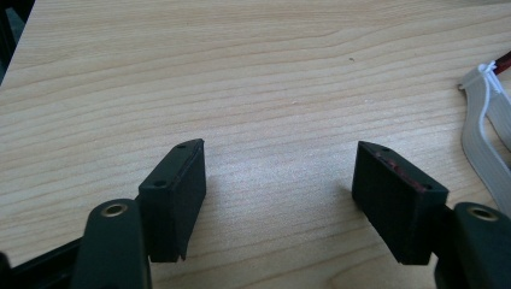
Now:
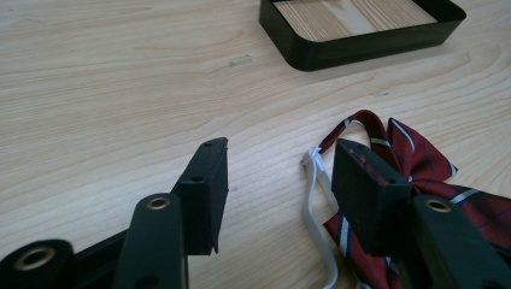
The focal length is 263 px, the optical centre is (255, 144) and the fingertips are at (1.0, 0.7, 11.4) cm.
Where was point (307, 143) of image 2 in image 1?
[464, 67]
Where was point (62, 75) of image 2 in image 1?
out of view
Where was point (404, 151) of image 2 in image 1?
out of view
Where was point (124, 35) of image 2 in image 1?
out of view
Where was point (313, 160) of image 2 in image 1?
[486, 78]
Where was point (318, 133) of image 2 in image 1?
[480, 58]
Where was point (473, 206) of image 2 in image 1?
out of view
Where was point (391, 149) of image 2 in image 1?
out of view
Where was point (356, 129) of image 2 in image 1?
out of view
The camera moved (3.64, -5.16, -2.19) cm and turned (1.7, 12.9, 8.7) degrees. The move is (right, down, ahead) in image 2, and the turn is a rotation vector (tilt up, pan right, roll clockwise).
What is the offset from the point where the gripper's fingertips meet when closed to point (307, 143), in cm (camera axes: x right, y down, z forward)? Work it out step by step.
Match in image 1: (464, 67)
Lens distortion: small
With the camera's turn undone = (464, 67) rotated by (-1.7, -12.9, -8.7) degrees = (369, 62)
Disparity in y = 62 − 143 = -81 px
Pixels from centre = 62 − 144 = -82 px
Depth = (focal length × move down − pixels from centre × move ahead) / disparity = (263 × (-5.16) − (-82) × (-2.19)) / (-81) = (-1357.08 − 179.58) / (-81) = -1536.66 / (-81) = 19.0 cm
Right of the camera = (x − centre x) × depth / focal length = (307 − 255) × 19.0 / 263 = 3.8 cm
Down from the camera = (y − centre y) × depth / focal length = (143 − 144) × 19.0 / 263 = -0.1 cm
From the fingertips = (right, down, depth) − fingertips = (3.8, -0.1, 19.0) − (1.0, 0.7, 11.4) = (2.8, -0.8, 7.6) cm
If I closed now, would that point be between the fingertips? no
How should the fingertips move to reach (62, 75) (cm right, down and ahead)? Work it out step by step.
Match in image 1: out of view, so can't triangulate
Depth by eye ≈ 19.5 cm
Right of the camera ≈ -14.6 cm
Down from the camera ≈ -5.2 cm
From the fingertips = (right, down, depth) − fingertips = (-14.6, -5.2, 19.5) − (1.0, 0.7, 11.4) = (-15.6, -5.9, 8.1) cm
If I closed now, would that point be between the fingertips? no
